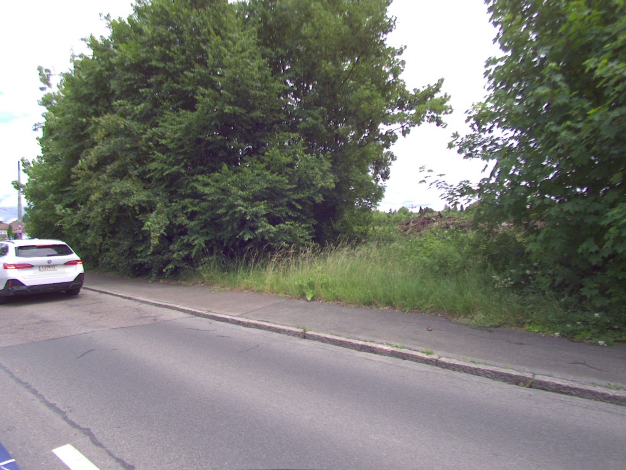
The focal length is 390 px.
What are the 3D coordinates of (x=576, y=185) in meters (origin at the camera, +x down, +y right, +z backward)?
(-0.63, 3.45, -5.41)

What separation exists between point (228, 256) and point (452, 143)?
23.3ft

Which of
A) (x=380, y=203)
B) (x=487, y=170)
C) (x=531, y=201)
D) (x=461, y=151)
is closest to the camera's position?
(x=487, y=170)

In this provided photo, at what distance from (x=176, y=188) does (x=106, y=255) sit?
18.4 ft

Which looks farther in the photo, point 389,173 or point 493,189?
point 389,173

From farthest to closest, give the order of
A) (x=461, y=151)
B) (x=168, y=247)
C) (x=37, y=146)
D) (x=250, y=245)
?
(x=37, y=146), (x=250, y=245), (x=168, y=247), (x=461, y=151)

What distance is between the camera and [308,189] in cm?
1155

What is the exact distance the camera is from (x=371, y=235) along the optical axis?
1564cm

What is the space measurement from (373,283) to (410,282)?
1314mm

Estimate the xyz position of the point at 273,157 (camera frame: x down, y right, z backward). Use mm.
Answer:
(-2414, -1270, -12399)

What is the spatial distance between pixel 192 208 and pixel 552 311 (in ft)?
28.2

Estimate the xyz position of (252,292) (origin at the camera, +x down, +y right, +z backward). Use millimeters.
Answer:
(1355, -1483, -9346)

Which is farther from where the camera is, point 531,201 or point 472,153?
point 472,153

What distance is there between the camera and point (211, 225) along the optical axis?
435 inches

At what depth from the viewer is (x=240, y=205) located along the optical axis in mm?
10437

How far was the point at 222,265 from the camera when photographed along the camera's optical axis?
11.0m

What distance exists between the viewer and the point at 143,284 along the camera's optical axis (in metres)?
11.4

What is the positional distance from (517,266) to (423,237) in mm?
6308

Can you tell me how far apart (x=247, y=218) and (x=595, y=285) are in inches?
284

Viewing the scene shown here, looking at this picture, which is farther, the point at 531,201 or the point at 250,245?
the point at 250,245

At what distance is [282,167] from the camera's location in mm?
11346

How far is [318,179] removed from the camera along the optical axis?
446 inches

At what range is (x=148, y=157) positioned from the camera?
11731 mm
